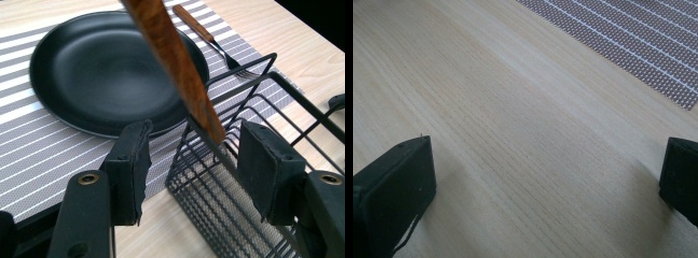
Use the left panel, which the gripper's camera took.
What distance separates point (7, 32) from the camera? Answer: 31.8 cm.
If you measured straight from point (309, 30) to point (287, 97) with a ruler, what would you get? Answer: 20.1 cm.
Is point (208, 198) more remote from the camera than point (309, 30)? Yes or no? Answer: No.
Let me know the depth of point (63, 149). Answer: 24.3 cm.
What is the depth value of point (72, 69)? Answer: 28.9 cm.
